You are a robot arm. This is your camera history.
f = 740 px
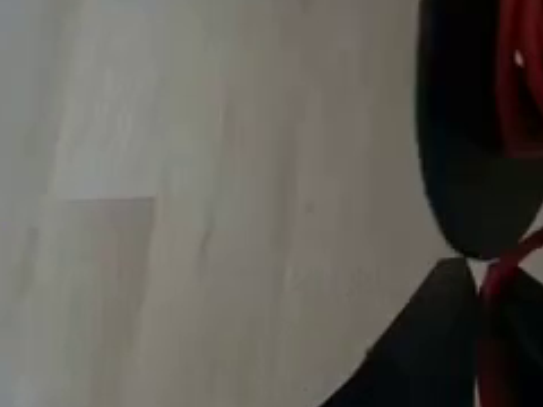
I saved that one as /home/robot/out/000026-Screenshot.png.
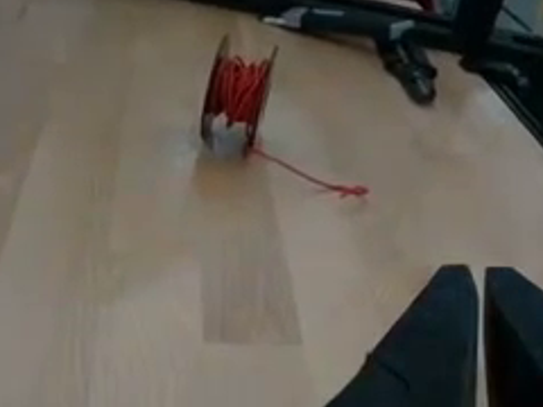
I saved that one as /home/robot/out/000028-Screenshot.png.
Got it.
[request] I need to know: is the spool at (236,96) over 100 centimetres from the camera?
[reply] no
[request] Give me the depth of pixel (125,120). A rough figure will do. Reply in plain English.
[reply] The estimated depth of pixel (125,120) from the camera is 50 centimetres.
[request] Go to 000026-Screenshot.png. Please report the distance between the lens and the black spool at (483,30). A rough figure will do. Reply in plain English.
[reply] From the look of it, the black spool at (483,30) is 9 centimetres from the camera.
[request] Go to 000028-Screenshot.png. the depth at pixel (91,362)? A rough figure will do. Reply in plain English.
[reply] The range from the camera to pixel (91,362) is 32 centimetres.
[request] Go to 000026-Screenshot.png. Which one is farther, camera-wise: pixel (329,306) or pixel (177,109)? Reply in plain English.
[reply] Between pixel (329,306) and pixel (177,109), the more distant from the lens is pixel (177,109).
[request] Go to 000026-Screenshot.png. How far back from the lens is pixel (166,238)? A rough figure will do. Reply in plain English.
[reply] The photo places pixel (166,238) at a depth of 20 centimetres.
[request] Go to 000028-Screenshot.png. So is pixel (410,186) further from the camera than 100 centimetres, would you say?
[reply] no
